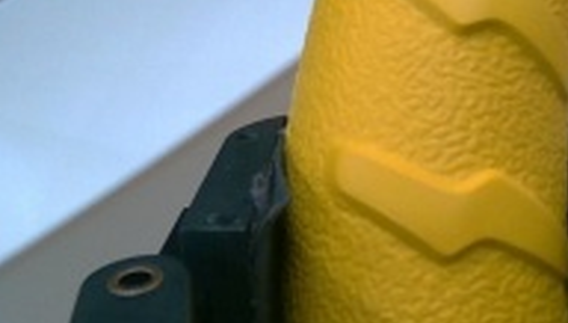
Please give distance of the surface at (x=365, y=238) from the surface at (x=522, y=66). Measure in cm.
About 3 centimetres
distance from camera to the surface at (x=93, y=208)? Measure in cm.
About 22 centimetres
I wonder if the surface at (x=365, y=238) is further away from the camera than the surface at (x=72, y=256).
No
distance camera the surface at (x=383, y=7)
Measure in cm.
About 8 centimetres
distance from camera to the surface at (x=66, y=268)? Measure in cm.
About 23 centimetres
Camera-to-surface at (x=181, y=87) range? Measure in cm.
About 41 centimetres
